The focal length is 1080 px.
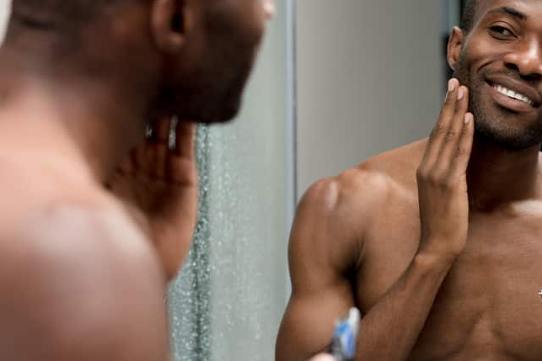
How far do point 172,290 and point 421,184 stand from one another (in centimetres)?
53

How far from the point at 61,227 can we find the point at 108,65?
0.14m

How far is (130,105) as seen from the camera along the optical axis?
665 mm

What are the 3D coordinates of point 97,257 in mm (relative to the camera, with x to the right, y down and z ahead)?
(-87, 39, 542)

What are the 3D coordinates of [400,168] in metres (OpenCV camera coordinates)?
(0.17, -0.02, 1.45)

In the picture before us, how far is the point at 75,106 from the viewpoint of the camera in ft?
2.12

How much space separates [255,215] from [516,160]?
1.38 ft

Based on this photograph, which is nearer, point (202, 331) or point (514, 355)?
point (514, 355)

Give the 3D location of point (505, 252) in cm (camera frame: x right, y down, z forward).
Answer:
(31, 9, 140)

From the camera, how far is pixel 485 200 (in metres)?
1.42

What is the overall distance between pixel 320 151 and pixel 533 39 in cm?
35

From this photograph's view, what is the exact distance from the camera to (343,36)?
5.06 ft

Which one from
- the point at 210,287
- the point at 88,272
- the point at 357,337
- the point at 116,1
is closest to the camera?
the point at 88,272

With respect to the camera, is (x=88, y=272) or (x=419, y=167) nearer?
(x=88, y=272)

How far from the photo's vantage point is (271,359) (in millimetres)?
1591

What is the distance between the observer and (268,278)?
1.61m

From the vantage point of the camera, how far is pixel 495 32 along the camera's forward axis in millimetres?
1377

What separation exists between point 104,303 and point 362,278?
0.90m

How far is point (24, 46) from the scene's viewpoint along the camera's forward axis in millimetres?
657

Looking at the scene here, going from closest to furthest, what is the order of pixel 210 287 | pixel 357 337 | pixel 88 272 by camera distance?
pixel 88 272 → pixel 357 337 → pixel 210 287

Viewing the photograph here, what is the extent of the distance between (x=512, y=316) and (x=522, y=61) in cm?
33

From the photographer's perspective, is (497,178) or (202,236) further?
(202,236)

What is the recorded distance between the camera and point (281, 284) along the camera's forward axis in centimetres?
158
